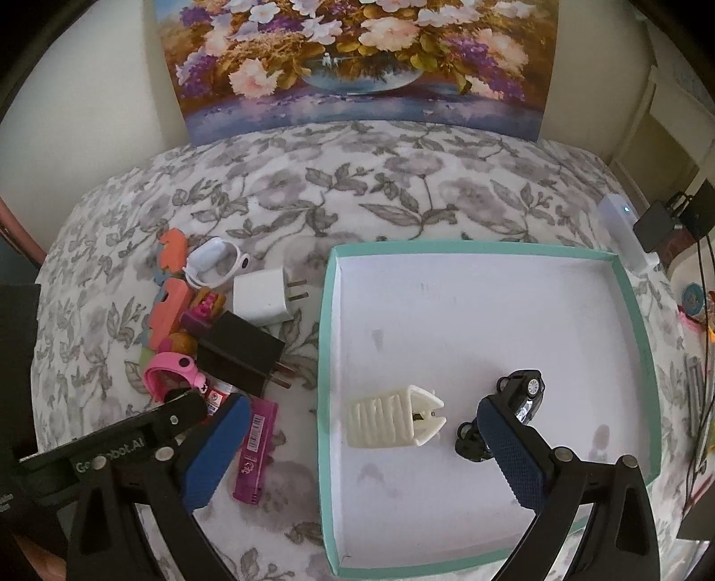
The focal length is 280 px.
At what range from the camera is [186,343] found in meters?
0.172

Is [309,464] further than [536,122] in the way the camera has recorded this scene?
No

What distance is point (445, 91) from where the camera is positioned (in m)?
0.279

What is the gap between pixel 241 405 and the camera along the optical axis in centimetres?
9.5

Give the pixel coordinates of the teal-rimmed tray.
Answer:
(329,358)

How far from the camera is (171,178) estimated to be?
0.324 meters

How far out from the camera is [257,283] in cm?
19.7

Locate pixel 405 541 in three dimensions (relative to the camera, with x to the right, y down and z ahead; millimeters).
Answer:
(29, 154, 138)

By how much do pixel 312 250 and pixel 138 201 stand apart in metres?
0.361

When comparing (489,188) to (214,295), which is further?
(489,188)

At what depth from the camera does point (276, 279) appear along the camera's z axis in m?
0.198

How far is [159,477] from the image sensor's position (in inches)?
1.97

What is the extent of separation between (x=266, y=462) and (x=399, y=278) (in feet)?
0.568

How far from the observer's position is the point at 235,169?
30.6cm

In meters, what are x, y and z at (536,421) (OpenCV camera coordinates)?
(0.129, 0.080, 0.164)

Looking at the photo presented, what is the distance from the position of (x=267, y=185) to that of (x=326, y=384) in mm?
243

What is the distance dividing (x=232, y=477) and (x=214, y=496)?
0.088 ft

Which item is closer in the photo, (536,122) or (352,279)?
(352,279)
